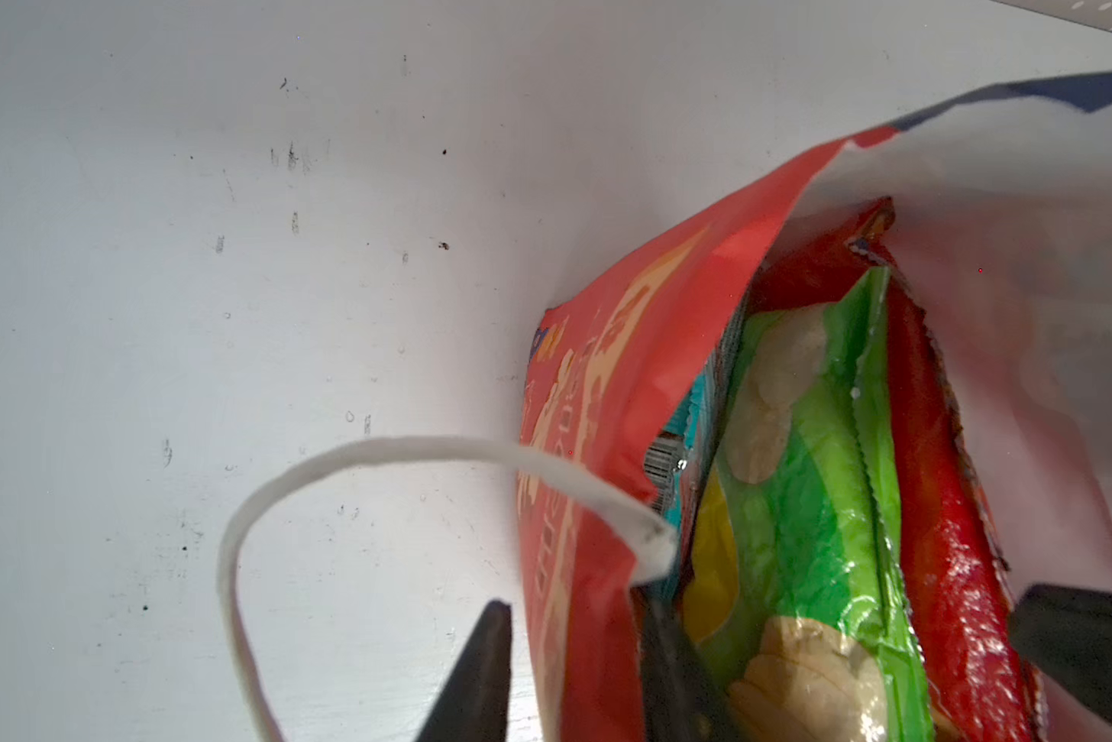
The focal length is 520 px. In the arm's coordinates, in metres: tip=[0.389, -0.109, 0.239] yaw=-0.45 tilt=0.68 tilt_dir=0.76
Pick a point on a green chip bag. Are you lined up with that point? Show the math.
Green chip bag: pixel (795, 611)
Where the gripper would land, going straight down: (571, 629)
Gap right in the image ~ 0.085 m
Gap up in the image ~ -0.020 m, ignoring height (the point only appears above the landing spot because of the viewpoint)
Image right, in the arm's axes = (cos(yaw), sin(yaw)) = (cos(-0.45), sin(-0.45)) = (0.900, -0.435)
Image up, in the arm's axes = (-sin(yaw), cos(yaw)) = (0.435, 0.900)
Move = gap right * image right + gap up * image up = 0.085 * (0.900, -0.435) + (-0.020) * (0.435, 0.900) = (0.068, -0.055) m
Target = tip + move = (0.389, -0.109) + (0.068, -0.055) = (0.457, -0.164) m
Distance to move = sqrt(0.068**2 + (-0.055)**2) = 0.087 m
Lined up (within 0.02 m)? 0.087 >= 0.02, so no
